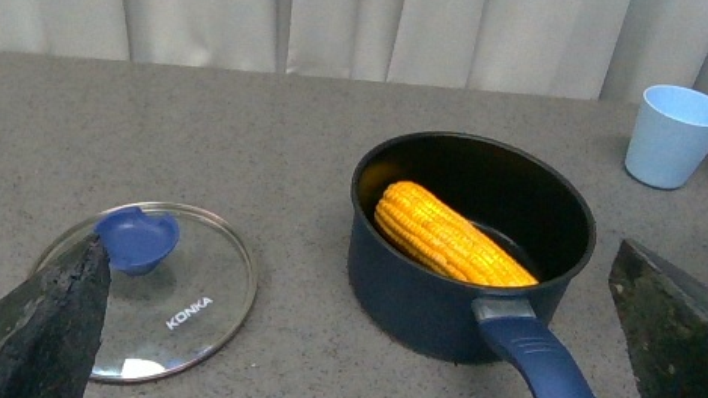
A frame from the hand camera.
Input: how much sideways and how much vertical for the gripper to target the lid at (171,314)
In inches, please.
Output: 4.0 inches to the left / 9.9 inches down
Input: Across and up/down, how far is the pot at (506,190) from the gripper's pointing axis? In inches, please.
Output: 6.2 inches to the right / 8.3 inches down
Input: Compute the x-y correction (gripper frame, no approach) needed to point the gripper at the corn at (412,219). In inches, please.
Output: 2.9 inches to the right / 8.0 inches down
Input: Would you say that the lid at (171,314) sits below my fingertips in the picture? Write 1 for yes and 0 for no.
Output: 1
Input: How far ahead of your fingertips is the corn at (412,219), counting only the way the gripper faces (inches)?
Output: 11.1 inches
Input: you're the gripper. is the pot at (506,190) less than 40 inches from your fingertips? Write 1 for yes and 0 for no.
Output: 1
